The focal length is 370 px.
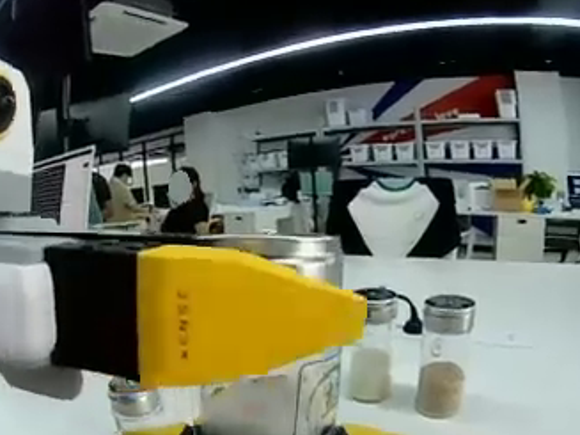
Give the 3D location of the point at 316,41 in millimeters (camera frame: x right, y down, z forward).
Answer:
(313, -1923, 3769)

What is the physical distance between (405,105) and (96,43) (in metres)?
4.061

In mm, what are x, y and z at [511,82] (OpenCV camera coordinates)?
(3059, -1931, 4284)

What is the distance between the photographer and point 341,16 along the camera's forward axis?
12.065 feet

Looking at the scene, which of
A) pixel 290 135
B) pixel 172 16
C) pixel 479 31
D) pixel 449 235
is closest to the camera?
pixel 449 235

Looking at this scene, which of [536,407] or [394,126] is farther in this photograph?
[394,126]

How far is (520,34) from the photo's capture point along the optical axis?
3759 mm

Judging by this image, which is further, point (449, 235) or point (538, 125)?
point (538, 125)

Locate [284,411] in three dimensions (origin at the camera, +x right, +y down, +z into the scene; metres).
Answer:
(-0.001, 0.047, 0.082)

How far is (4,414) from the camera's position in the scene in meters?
0.318

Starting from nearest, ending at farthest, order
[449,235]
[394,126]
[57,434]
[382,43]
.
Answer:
[57,434], [449,235], [382,43], [394,126]

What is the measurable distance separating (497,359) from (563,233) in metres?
3.214

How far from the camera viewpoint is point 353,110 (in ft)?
17.799

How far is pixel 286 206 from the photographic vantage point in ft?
13.513

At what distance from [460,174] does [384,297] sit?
477.6 centimetres

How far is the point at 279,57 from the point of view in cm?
513.7

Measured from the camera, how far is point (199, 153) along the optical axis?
580.1 centimetres

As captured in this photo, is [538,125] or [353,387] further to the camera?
[538,125]

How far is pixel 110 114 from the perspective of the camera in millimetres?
1869

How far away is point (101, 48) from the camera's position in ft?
10.033

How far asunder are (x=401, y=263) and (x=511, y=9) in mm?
3747

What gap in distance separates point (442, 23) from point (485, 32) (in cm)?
140.1

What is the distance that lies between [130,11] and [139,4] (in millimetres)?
91
